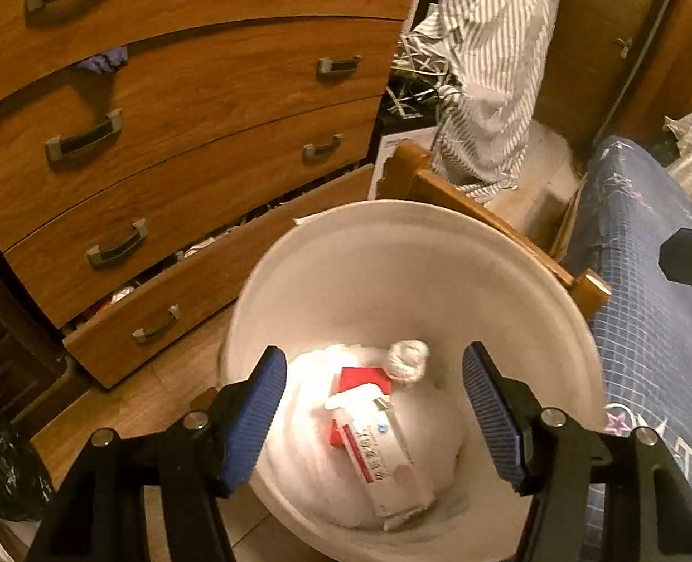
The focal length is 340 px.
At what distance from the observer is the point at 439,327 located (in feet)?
1.022

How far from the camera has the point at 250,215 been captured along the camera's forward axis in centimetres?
62.2

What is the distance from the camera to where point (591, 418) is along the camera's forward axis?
0.531ft

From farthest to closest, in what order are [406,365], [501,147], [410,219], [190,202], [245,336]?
[501,147]
[190,202]
[406,365]
[410,219]
[245,336]

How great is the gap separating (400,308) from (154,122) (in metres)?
0.368

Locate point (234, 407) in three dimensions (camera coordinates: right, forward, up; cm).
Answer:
(-2.9, 8.2, -3.3)

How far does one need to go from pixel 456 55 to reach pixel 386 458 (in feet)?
3.345

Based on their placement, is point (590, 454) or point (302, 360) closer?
point (590, 454)

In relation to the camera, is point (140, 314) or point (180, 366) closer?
point (140, 314)

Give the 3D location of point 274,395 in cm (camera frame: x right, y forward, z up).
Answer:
(-2.3, 10.2, -3.6)

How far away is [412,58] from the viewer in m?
0.735

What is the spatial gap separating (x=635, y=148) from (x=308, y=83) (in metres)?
1.005

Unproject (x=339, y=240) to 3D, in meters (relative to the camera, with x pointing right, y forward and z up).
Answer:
(-0.005, 0.245, 0.029)

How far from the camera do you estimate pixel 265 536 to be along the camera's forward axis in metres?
0.466

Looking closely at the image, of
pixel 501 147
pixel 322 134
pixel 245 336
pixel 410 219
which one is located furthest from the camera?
pixel 501 147

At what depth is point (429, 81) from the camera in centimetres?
75.6

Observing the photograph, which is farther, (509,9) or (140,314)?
(509,9)

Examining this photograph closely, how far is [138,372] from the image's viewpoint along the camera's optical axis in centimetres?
59.9

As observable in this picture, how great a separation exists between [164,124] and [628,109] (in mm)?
2126

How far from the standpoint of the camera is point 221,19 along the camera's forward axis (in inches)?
12.02

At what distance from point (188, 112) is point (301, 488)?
44.7 cm

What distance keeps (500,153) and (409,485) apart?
48.25 inches

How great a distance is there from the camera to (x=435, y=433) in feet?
1.021
